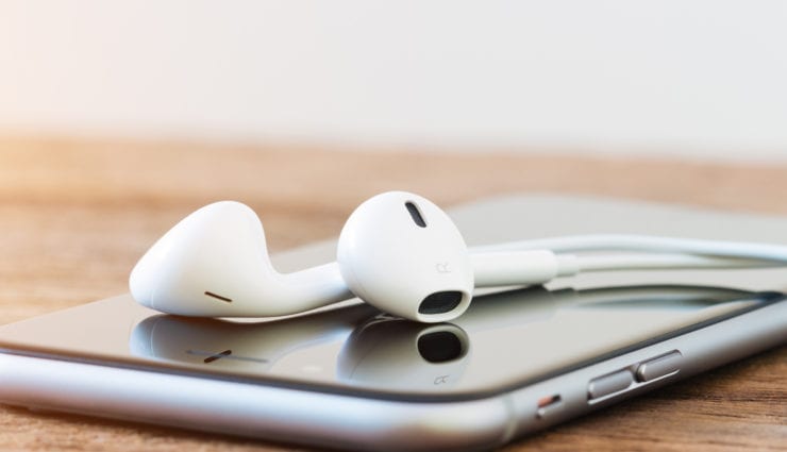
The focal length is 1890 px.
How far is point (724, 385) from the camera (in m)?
0.262
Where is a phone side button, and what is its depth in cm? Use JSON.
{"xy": [609, 384], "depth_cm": 23.9}
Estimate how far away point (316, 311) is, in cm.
26.2
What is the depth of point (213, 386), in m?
0.229
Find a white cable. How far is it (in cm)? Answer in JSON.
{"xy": [662, 263], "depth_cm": 29.5}
